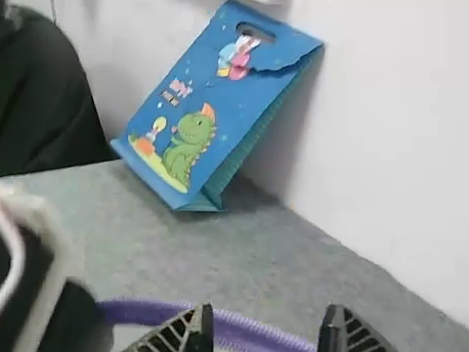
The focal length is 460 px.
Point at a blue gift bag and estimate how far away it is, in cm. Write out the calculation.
Position in the image: (217, 104)
Opposite edges: (156, 191), (267, 16)
Apparent size = √((267 - 156)² + (191 - 16)²) = 207 px
Physical size ≈ 25.9 cm
Depth = focal length × physical size / apparent size = 460 × 25.9 / 207 = 57.6 cm
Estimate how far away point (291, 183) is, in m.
0.645
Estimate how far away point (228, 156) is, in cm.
55.9
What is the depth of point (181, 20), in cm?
69.0
